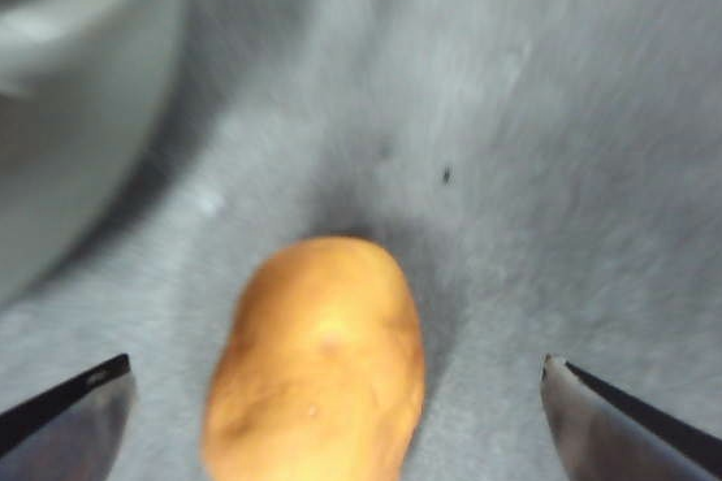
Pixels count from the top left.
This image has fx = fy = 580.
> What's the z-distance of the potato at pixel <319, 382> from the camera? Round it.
Roughly 14 centimeters from the viewpoint.
